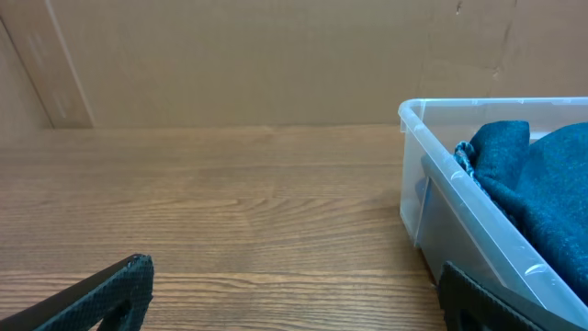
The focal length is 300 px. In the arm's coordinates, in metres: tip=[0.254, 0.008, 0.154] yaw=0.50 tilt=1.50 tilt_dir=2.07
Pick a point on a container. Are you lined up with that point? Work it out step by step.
Container: pixel (432, 157)
Where the gripper would land, going straight down: below the image
Gap right in the image ≈ 0.110 m
Gap up in the image ≈ 0.146 m
Image right, in the arm's axes = (cos(yaw), sin(yaw)) = (cos(0.50), sin(0.50)) = (0.878, 0.479)
Image up, in the arm's axes = (-sin(yaw), cos(yaw)) = (-0.479, 0.878)
Move = gap right · image right + gap up · image up = 0.110 · (0.878, 0.479) + 0.146 · (-0.479, 0.878) = (0.027, 0.181) m
Goal = tip + move = (0.254, 0.008) + (0.027, 0.181) = (0.281, 0.189) m
Distance to move = √(0.027² + 0.181²) = 0.183 m
Lined up (within 0.02 m)? 0.183 ≥ 0.02, so no
